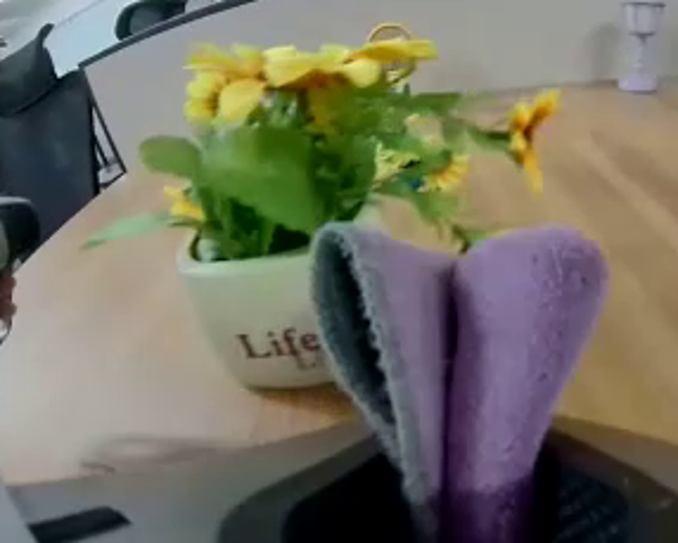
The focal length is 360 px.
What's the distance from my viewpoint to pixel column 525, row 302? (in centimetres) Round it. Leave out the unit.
7
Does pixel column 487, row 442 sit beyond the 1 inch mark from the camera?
Yep
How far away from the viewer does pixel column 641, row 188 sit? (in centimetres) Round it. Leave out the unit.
23
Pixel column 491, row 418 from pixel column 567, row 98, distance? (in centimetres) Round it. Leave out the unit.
60
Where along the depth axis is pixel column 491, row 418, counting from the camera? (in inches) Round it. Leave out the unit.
3
